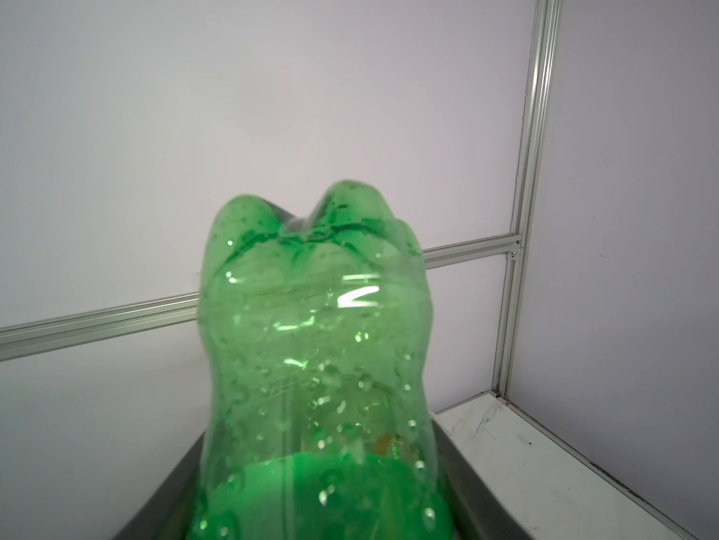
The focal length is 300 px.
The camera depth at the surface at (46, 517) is 428 mm.
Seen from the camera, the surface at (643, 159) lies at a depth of 571 mm.
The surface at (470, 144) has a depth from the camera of 640 mm.
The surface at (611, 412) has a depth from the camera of 685 mm.
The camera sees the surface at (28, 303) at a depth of 353 mm.
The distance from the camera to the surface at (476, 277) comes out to 751 mm.
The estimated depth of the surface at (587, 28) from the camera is 601 mm.
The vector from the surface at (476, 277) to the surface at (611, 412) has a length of 353 mm.
